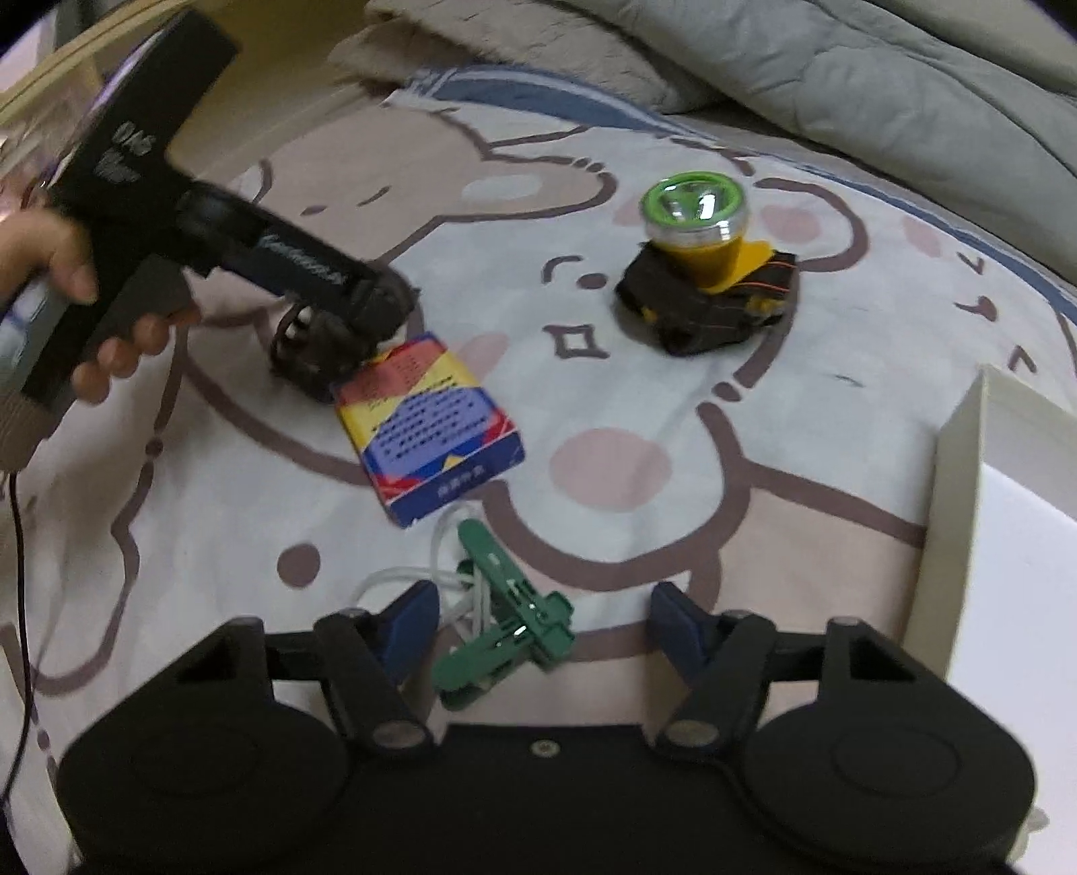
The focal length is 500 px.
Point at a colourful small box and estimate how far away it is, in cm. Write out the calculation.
Location: (428, 433)
Endpoints: (360, 459), (483, 390)
Size in the image = sqrt((483 - 360)^2 + (459 - 390)^2) = 141 px
True size: about 6.0 cm
Distance from the camera = focal length * true size / size in the image = 500 * 6.0 / 141 = 21.3 cm
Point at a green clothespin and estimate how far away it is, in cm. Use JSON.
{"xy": [532, 630], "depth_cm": 14.8}
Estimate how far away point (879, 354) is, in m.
0.219
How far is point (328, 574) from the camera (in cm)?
18.4
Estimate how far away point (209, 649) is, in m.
0.071
